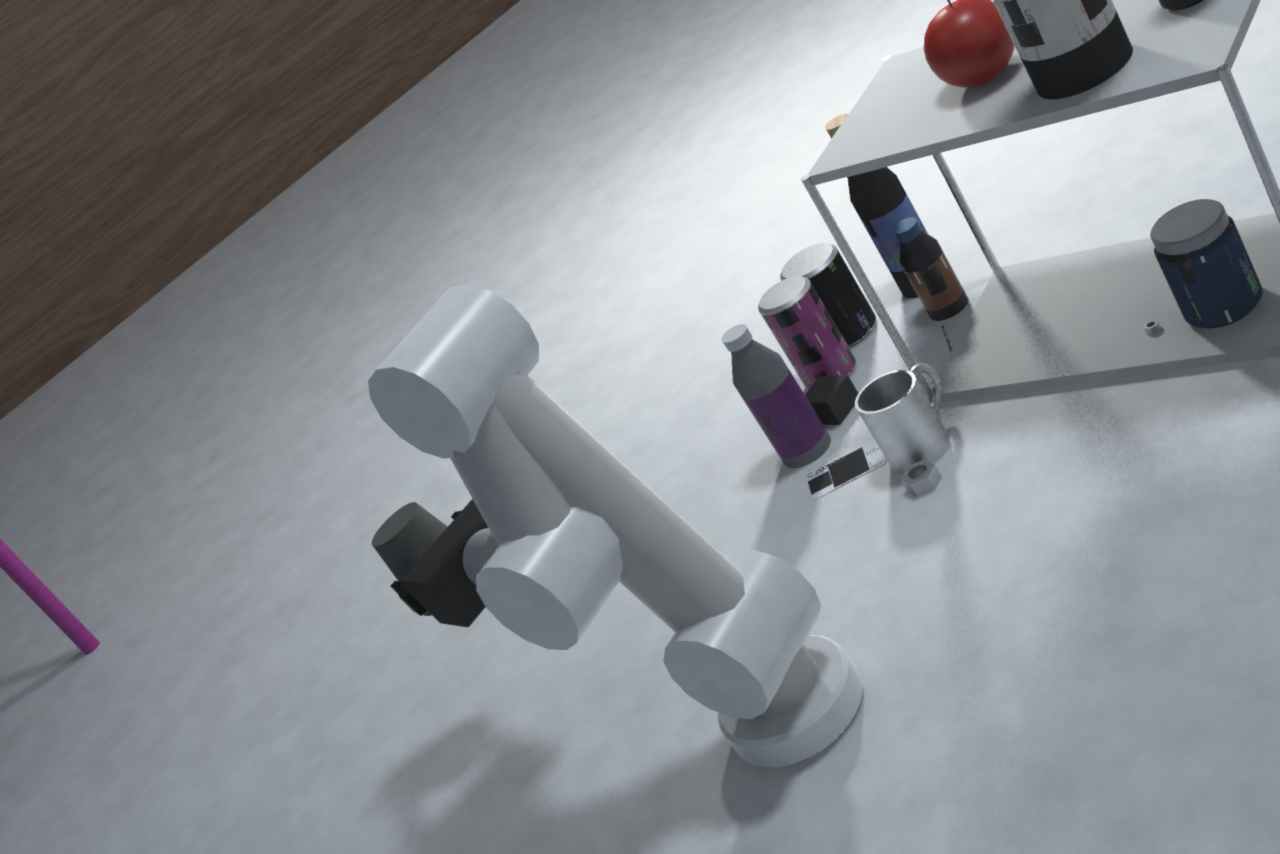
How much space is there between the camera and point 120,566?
101.42 inches

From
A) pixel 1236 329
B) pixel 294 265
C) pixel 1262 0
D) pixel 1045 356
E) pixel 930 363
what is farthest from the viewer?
pixel 294 265

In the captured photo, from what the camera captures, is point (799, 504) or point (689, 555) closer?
point (689, 555)

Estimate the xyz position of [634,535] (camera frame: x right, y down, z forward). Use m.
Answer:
(-0.004, 0.088, 1.294)

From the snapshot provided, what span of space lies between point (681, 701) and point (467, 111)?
244.3cm

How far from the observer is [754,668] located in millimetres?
1289

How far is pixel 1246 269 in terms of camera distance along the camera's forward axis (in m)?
1.464

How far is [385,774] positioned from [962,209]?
0.875m

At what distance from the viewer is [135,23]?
3.807 metres

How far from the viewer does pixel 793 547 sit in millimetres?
1601

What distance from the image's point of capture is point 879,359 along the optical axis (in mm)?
1801

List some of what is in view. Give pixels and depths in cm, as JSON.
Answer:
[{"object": "bottle", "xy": [775, 399], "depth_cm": 166.8}, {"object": "card", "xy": [845, 469], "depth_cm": 166.0}]

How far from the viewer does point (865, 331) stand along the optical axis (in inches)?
72.86

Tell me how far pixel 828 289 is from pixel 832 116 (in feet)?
2.358

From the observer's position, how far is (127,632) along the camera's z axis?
92.38 inches

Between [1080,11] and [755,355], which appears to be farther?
[755,355]

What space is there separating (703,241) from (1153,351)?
936mm

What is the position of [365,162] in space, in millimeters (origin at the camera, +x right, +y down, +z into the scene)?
(-661, -637, 3831)
